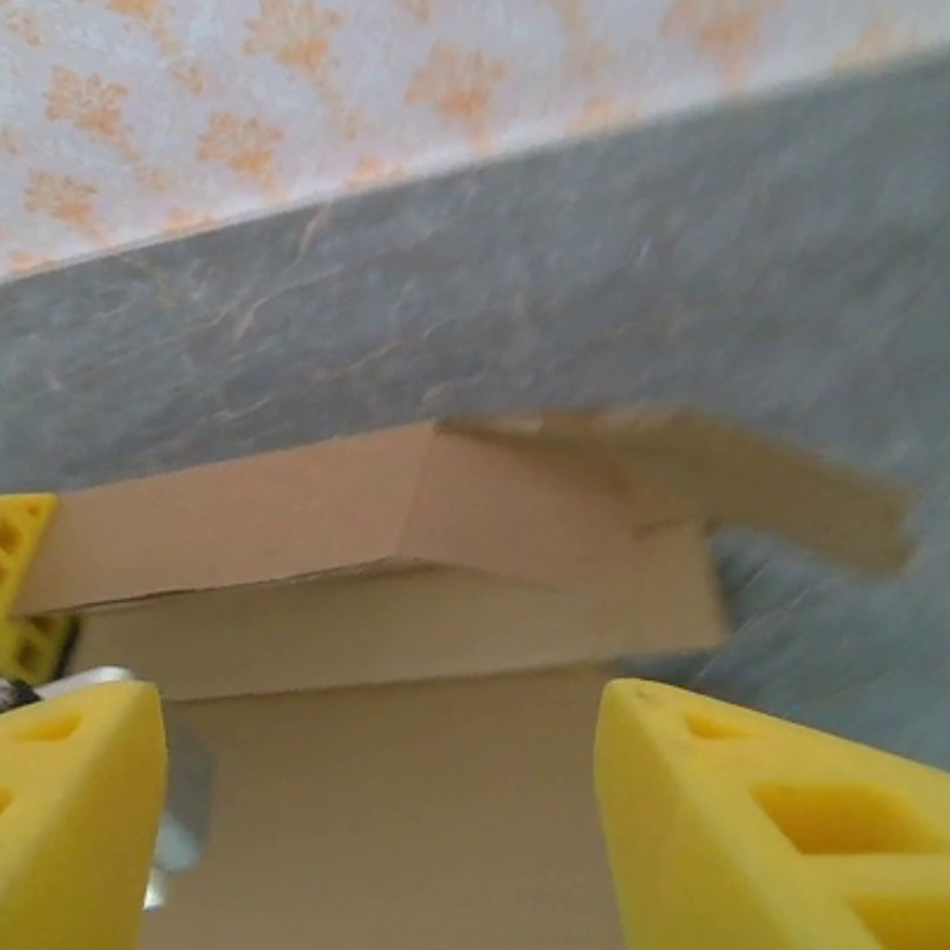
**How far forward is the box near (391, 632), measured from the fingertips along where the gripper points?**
23.7 centimetres forward.

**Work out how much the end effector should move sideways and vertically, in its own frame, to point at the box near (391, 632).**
0.6 centimetres right; 19.7 centimetres down.

